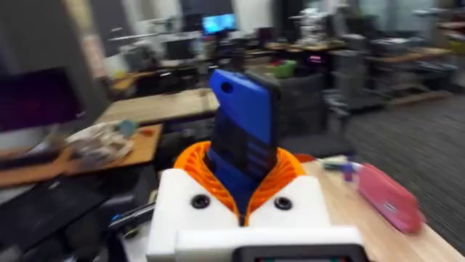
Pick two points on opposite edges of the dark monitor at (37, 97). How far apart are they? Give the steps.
Real size ~ 31.9 cm
Endpoints: (34, 72), (42, 125)
Size in pixels = sqrt((42 - 34)**2 + (125 - 72)**2) = 54 px
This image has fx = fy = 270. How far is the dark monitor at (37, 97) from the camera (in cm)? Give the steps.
Distance = focal length * real size / size in pixels = 270 * 31.9 / 54 = 159.5 cm
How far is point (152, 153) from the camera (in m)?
1.424
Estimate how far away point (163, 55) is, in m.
4.519
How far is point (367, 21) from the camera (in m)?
4.071
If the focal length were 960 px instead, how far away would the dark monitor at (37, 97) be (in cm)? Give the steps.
Distance = focal length * real size / size in pixels = 960 * 31.9 / 54 = 567.1 cm
